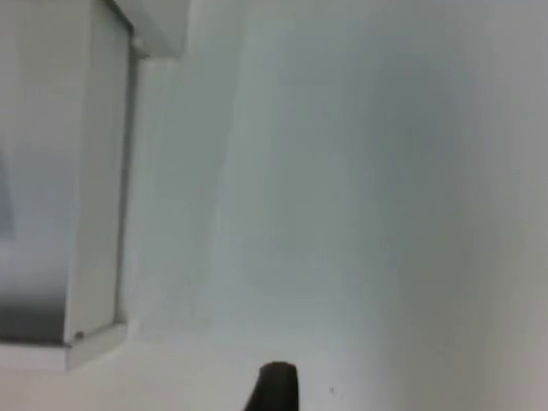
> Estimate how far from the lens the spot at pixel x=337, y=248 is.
approximately 348 millimeters
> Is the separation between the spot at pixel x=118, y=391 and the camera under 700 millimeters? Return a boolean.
true
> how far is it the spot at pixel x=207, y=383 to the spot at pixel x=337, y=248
approximately 103 millimeters
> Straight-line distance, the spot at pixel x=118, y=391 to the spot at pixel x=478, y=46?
approximately 278 millimeters
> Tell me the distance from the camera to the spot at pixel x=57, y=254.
approximately 367 millimeters
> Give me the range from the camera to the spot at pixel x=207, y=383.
approximately 345 millimeters
